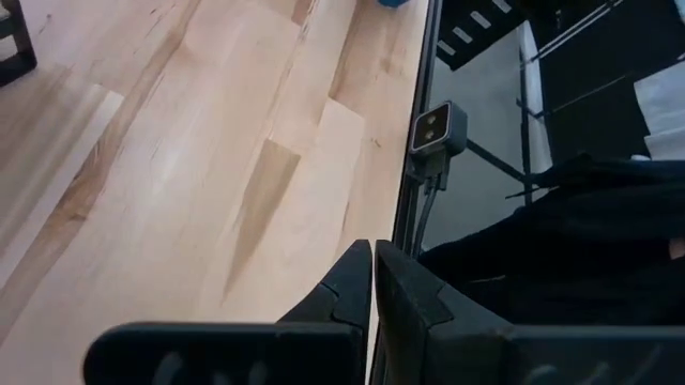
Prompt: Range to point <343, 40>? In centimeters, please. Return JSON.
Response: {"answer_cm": 34.8}

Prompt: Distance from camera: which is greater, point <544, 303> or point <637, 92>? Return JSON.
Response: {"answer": "point <637, 92>"}

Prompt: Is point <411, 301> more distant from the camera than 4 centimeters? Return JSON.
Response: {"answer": true}

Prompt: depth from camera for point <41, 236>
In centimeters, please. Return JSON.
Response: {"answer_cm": 18.3}

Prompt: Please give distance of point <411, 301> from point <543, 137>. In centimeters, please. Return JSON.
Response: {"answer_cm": 261.4}

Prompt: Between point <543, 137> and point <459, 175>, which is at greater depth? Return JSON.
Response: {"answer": "point <543, 137>"}

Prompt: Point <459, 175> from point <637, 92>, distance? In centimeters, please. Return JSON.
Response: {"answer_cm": 107.1}

